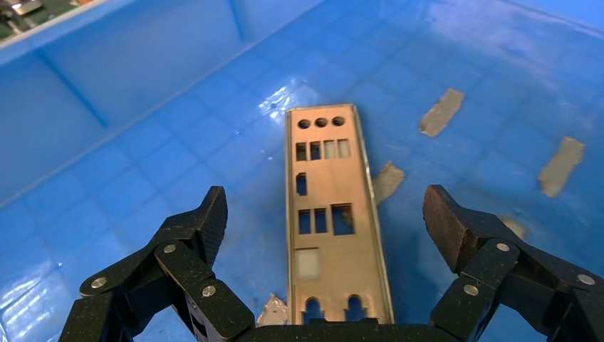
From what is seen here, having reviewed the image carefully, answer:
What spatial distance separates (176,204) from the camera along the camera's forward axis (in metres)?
0.185

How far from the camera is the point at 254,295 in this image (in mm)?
154

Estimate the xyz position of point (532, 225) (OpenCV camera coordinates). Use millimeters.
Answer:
(120, 27, 161)

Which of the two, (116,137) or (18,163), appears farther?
(116,137)

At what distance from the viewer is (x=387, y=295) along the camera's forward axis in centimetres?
14.2

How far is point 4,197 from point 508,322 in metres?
0.288

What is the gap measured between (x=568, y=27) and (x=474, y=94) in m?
0.110

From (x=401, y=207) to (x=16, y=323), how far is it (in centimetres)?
20.7

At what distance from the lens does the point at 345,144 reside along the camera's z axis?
7.51 inches

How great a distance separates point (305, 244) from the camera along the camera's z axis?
0.522 ft

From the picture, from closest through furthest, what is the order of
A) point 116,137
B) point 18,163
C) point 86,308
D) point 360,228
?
point 86,308, point 360,228, point 18,163, point 116,137

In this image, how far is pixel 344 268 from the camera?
0.496 feet

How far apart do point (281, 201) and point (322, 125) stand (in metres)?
0.060

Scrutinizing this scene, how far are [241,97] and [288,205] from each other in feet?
0.338

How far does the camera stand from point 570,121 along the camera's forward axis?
0.194 m

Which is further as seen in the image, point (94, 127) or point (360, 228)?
point (94, 127)

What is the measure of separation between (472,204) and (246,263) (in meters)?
0.128

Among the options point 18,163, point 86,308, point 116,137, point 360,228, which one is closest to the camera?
point 86,308

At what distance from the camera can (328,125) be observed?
0.653ft

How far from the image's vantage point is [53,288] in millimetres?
163

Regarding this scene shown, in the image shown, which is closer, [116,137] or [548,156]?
[548,156]

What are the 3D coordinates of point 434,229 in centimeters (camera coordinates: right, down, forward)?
(6.1, 2.5, 14.5)

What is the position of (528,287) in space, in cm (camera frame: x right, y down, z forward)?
(7.1, 3.5, 9.6)
